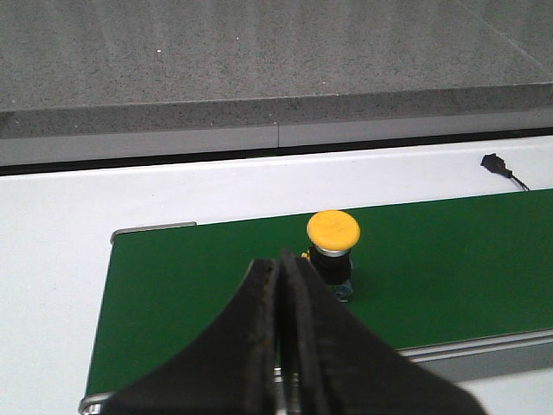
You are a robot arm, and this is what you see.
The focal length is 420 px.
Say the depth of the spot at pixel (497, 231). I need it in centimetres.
40.3 cm, roughly.

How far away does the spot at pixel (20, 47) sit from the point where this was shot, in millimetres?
Estimated at 637 mm.

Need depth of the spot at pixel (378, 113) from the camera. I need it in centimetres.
57.3 cm or so.

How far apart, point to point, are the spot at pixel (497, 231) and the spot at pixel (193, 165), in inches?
About 15.0 in.

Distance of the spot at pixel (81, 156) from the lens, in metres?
It's roughly 0.575 m from the lens.

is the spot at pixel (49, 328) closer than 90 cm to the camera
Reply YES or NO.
YES

